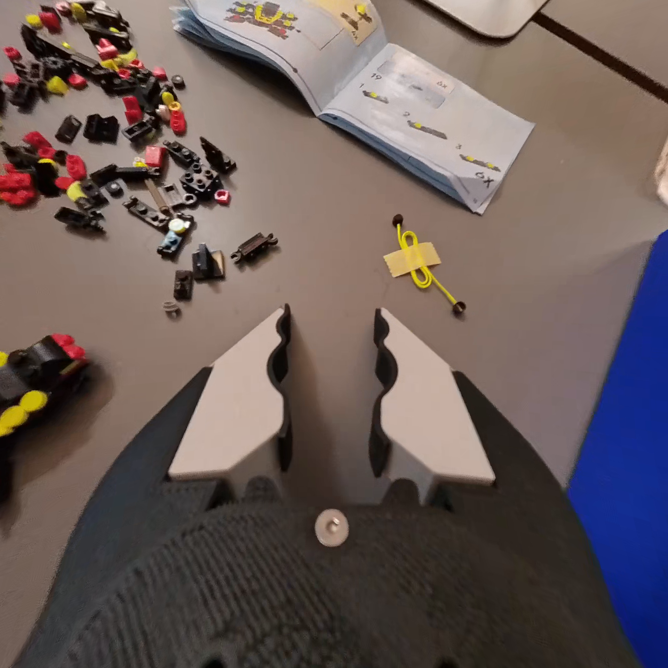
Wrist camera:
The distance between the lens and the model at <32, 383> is 5 in.
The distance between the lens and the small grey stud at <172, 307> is 6 in.
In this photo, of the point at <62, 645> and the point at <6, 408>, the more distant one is the point at <6, 408>.
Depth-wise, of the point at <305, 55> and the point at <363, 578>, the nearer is the point at <363, 578>.
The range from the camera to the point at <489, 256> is 7 in.
